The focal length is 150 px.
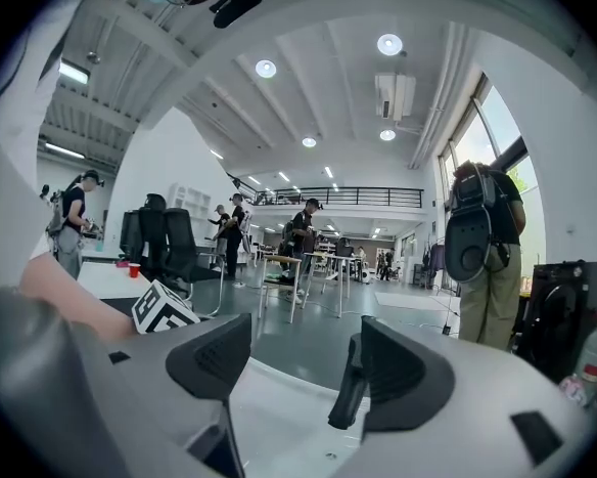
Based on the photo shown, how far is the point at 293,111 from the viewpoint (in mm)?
4865

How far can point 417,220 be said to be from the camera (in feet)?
16.25

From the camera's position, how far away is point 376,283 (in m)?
4.62

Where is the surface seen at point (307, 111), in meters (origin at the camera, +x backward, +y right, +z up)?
(-4.795, 0.278, 4.812)

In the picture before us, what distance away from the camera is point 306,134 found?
6.05m

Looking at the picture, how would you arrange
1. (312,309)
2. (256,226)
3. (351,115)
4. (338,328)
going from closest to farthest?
(338,328) → (312,309) → (351,115) → (256,226)

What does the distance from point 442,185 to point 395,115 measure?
2.82 meters

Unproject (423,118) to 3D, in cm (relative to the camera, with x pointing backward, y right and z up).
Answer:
(-339.2, 411.6, 404.2)

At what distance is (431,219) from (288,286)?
5571 millimetres

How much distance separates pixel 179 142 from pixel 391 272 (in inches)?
328.88

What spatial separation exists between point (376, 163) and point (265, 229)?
5.88 m

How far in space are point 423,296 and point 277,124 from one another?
304.31 inches

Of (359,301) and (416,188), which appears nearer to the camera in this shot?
(359,301)

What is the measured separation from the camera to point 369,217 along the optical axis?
18.525ft

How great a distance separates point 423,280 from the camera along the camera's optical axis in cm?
407.8

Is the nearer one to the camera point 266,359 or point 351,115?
point 266,359

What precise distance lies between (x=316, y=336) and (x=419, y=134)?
21.821 feet

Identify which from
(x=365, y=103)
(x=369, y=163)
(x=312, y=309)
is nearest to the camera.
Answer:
(x=312, y=309)

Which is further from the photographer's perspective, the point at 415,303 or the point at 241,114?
the point at 241,114

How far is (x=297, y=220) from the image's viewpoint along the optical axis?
7.654 ft

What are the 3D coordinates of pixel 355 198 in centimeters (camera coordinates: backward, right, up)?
(-605.2, 236.0, 171.3)

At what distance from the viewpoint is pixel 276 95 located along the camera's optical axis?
4.21 metres

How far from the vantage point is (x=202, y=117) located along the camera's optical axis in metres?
4.69
